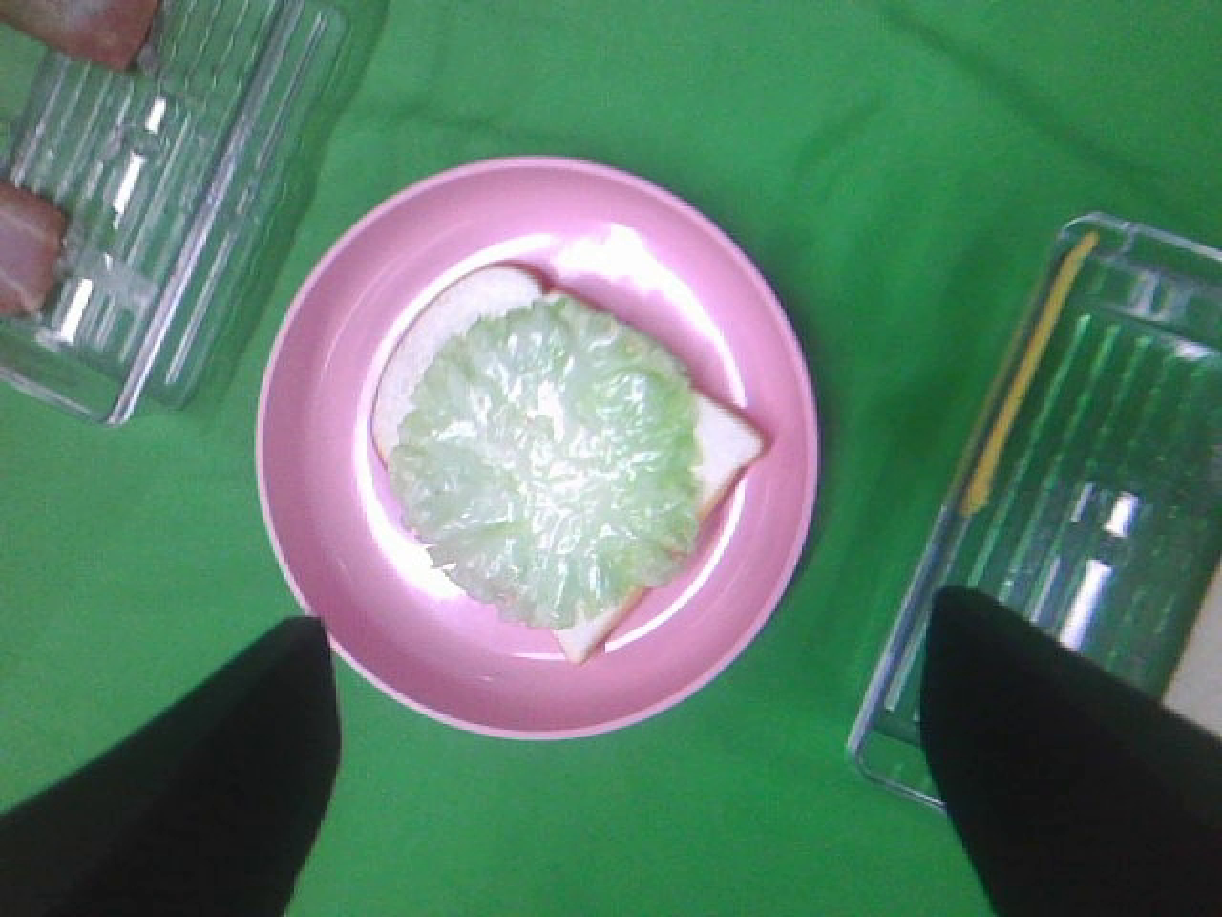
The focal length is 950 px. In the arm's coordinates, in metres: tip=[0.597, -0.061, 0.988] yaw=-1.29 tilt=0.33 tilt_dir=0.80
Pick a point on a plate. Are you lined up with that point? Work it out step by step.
Plate: pixel (600, 230)
Where the gripper would land: (701, 460)
Gap right in the picture ~ -0.041 m
Gap up in the picture ~ 0.085 m
Picture right, in the arm's axes = (cos(yaw), sin(yaw)) = (cos(-1.29), sin(-1.29)) = (0.277, -0.961)
Picture up, in the arm's axes = (-sin(yaw), cos(yaw)) = (0.961, 0.277)
Move = gap right * picture right + gap up * picture up = -0.041 * (0.277, -0.961) + 0.085 * (0.961, 0.277) = (0.070, 0.063) m
Target = tip + move = (0.597, -0.061) + (0.070, 0.063) = (0.667, 0.002) m
Length of the move = sqrt(0.070**2 + 0.063**2) = 0.094 m
Lined up (within 0.02 m)? 0.094 >= 0.02, so no
